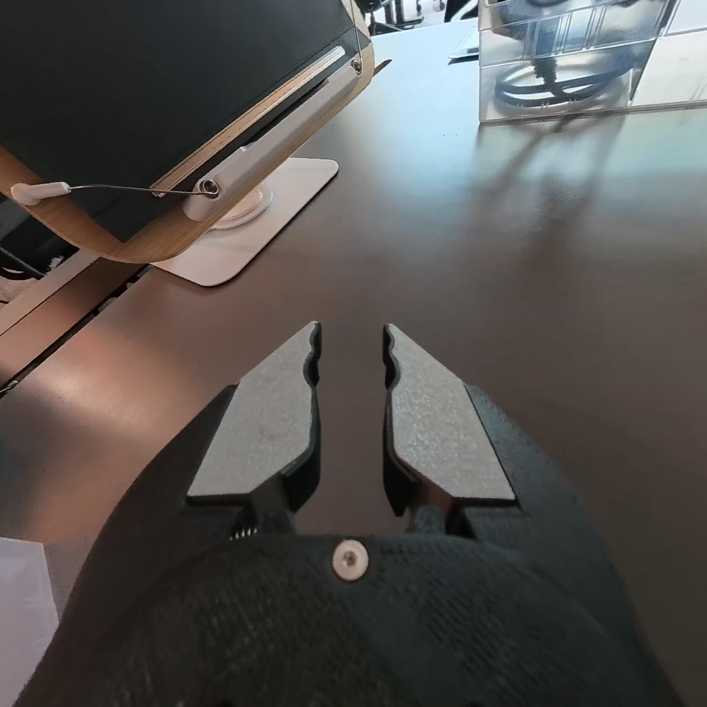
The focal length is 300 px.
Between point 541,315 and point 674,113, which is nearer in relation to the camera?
point 541,315

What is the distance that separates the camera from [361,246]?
272 mm

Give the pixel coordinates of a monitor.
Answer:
(153, 76)

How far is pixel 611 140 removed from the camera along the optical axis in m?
0.266

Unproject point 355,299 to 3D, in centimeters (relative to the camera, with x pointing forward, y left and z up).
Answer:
(23.8, -0.1, 4.3)

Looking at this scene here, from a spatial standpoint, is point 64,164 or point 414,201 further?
point 414,201

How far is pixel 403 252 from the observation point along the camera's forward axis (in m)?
0.255

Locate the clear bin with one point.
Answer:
(573,69)

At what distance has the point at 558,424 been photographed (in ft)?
0.507

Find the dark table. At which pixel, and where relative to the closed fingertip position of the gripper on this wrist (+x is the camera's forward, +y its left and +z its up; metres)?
[497,306], offset (0.050, -0.099, 0.017)

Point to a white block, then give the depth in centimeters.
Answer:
(19, 612), 15.0 centimeters

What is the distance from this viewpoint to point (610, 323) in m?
0.176

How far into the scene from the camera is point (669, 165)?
0.233 metres

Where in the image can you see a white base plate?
(248, 245)

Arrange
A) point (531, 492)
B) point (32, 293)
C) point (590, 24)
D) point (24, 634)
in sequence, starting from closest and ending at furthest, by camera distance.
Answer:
1. point (531, 492)
2. point (24, 634)
3. point (590, 24)
4. point (32, 293)

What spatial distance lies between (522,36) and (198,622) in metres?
0.433

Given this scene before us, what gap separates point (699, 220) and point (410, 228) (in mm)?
196

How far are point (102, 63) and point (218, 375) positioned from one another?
195mm

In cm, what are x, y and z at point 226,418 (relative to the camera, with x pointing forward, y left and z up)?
(8.2, 3.5, -1.8)

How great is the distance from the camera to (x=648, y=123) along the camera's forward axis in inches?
10.51

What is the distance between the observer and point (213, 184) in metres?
0.194

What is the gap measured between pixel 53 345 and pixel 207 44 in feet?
1.036
